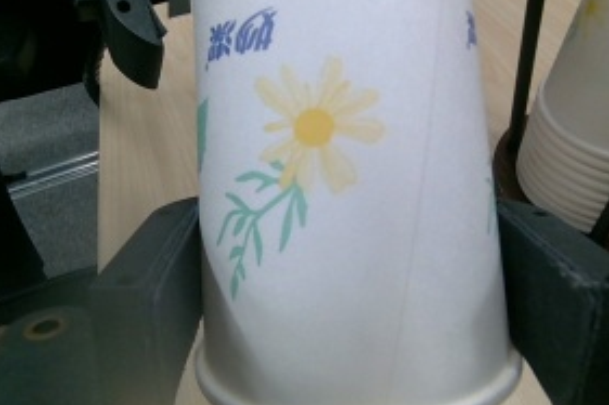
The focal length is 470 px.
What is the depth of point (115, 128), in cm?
31.6
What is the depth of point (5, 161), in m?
1.402
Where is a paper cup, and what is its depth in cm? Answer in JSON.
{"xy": [347, 189], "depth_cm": 6.1}
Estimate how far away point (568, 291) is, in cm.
6.4
